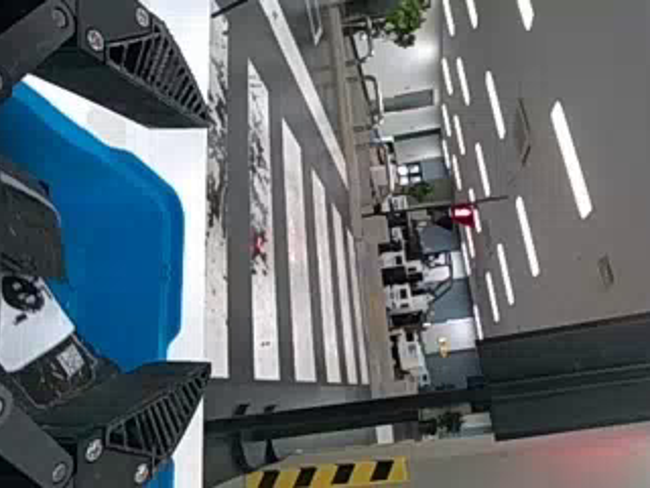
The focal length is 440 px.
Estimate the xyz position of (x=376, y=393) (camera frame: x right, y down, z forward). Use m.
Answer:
(0.799, 2.269, 6.654)

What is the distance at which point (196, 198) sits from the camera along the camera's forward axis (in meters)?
0.57

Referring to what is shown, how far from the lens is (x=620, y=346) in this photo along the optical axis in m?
1.38

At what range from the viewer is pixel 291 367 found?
3170 millimetres

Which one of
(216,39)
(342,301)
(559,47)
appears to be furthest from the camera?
(342,301)

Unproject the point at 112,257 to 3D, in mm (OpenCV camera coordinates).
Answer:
(-165, 10, 363)

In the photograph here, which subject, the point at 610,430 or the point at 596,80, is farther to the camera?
the point at 596,80

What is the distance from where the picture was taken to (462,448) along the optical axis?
215.8 centimetres

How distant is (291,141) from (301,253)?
1067 mm

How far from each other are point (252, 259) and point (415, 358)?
5.99 m

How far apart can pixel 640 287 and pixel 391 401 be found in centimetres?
297.0

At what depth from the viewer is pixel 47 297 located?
0.873 ft

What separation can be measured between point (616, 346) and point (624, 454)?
2.655 ft

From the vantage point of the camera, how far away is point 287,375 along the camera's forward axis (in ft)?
10.09

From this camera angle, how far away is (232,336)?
93.00 inches

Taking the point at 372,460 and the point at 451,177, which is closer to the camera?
the point at 372,460

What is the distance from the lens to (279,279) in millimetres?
3233

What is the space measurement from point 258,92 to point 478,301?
567.5cm

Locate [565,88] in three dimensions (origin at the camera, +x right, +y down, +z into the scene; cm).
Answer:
(244.8, -158.5, 423.7)

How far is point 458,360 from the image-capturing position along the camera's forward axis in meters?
7.88

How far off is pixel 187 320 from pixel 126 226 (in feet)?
0.56

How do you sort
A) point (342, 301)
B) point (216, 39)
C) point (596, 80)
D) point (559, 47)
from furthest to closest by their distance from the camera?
point (342, 301), point (559, 47), point (596, 80), point (216, 39)

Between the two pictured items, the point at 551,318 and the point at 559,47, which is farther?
the point at 551,318
